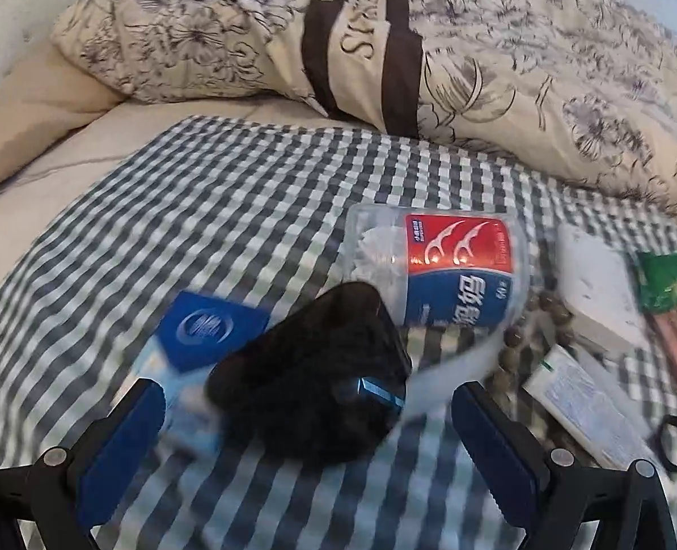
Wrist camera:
**What's the range from the camera to point column 292, row 493?**
The scene depth at point column 292, row 493 is 12.0 cm.

**camera to point column 577, row 265 distance pls**
Point column 577, row 265 sits 17.9 cm from the camera.

**What's the depth to point column 409, row 4?**
As far as I can tell, point column 409, row 4 is 40.6 cm from the camera.

**what is distance of point column 503, row 134 to the camera**
Along the camera's viewing axis, point column 503, row 134 is 27.2 cm out.

**Point column 503, row 134 and point column 292, row 493: distance?**
The estimated distance from point column 292, row 493 to point column 503, row 134 is 31.2 cm.

**Give the depth of point column 30, row 384 relative to the camera.**
The camera sees point column 30, row 384 at a depth of 13.0 cm.

